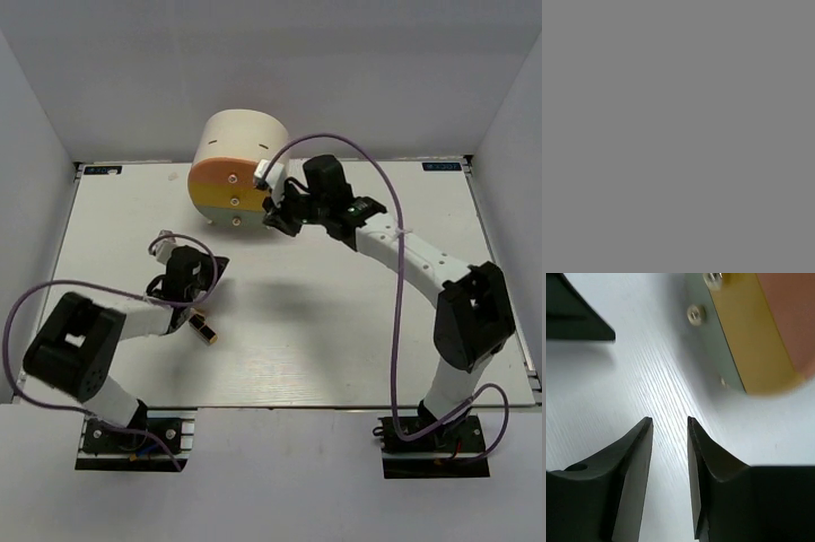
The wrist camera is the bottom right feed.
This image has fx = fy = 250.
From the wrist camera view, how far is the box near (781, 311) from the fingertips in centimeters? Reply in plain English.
11.4 centimeters away.
